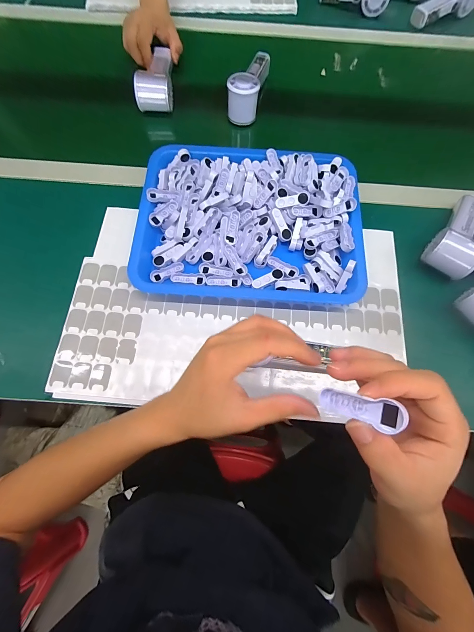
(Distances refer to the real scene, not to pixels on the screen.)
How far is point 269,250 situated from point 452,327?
29.5 cm

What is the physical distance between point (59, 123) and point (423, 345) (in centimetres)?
138.4

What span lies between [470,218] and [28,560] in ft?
4.01

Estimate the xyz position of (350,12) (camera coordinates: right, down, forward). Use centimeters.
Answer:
(27.3, -72.8, 64.6)

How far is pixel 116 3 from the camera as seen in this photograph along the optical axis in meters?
0.62

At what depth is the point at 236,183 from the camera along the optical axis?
1.353ft

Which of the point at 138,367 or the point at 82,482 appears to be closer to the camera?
the point at 82,482

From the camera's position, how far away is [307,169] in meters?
0.41

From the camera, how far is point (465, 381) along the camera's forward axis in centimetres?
37.4

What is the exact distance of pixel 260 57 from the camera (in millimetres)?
518

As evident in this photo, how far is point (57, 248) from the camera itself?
22.09 inches

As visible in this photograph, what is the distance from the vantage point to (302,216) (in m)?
0.41

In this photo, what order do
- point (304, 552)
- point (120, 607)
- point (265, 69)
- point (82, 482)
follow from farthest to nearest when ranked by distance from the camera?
point (265, 69) → point (304, 552) → point (120, 607) → point (82, 482)

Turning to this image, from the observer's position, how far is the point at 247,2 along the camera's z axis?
0.63 metres

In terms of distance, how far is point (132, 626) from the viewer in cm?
27.8

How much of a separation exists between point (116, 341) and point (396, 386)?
33.5cm

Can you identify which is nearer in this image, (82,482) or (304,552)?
(82,482)

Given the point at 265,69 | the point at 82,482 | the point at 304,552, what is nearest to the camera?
the point at 82,482

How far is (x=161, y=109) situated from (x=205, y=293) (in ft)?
1.25

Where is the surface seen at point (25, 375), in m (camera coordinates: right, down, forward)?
(-0.432, 0.121, 0.551)

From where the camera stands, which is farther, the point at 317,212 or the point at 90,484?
the point at 317,212

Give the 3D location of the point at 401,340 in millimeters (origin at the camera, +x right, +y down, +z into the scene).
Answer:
(231, 34, 378)

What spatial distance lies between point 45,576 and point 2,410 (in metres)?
0.54
